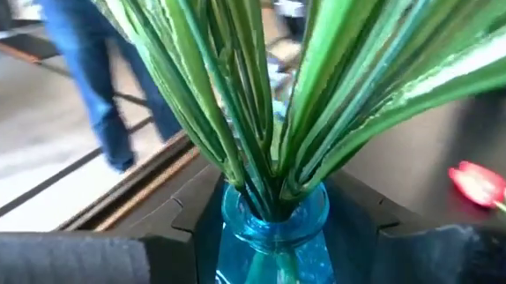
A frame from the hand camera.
Determine the vertical component, in the gripper camera image, of the vase's offset from the gripper's pointing line. (in metres) Just the number. Count up as positive.
-0.012

